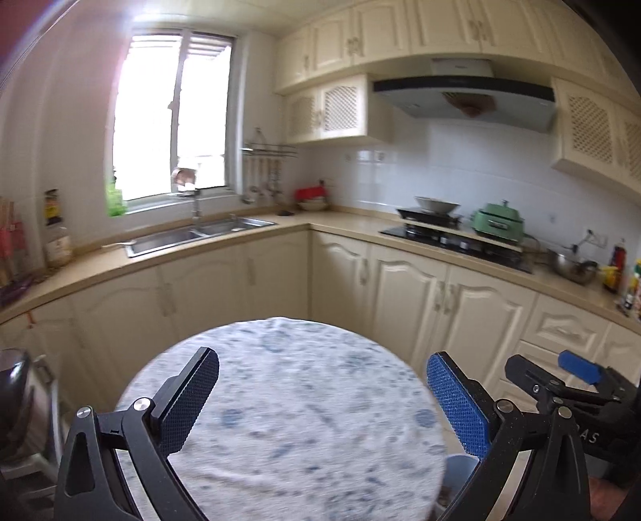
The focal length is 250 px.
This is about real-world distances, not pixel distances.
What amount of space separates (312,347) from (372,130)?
144.6 cm

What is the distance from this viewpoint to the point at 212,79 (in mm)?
1257

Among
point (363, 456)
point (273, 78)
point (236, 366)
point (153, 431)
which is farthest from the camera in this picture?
point (273, 78)

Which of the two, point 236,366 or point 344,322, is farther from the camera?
point 344,322

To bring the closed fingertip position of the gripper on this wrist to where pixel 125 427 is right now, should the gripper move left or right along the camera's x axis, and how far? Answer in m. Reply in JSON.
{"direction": "left", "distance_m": 0.064}

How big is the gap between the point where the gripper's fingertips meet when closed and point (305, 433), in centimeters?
22.8

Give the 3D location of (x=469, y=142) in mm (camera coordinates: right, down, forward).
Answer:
(896, -837, 1178)

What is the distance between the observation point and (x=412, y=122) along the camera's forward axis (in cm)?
136.9

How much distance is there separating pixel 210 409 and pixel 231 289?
3.178 ft

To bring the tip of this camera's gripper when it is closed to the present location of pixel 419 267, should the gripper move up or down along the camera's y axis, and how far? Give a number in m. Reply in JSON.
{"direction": "up", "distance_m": 0.099}

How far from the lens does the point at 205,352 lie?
0.109 m

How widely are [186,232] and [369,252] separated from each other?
0.990 m

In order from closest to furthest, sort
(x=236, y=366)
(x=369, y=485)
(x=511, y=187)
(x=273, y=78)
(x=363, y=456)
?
(x=369, y=485), (x=363, y=456), (x=236, y=366), (x=511, y=187), (x=273, y=78)

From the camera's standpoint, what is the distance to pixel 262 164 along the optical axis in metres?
1.710

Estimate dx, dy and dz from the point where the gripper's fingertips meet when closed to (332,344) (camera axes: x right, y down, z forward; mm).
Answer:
(20, 85, 339)

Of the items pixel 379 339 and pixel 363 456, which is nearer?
pixel 363 456

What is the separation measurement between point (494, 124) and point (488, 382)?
4.783 ft

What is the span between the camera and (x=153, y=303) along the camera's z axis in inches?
36.15

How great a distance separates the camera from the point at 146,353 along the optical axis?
0.932 metres

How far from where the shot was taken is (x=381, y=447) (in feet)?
0.866

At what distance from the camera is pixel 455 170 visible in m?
1.304

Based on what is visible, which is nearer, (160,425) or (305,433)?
(160,425)

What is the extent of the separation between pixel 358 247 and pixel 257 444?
1190 millimetres

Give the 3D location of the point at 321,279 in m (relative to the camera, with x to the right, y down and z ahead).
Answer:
(0.002, -0.006, 1.607)

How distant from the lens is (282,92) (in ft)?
5.124

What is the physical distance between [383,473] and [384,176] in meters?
1.751

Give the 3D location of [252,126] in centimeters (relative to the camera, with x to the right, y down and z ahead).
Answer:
(-50.0, -111.8, 154.8)
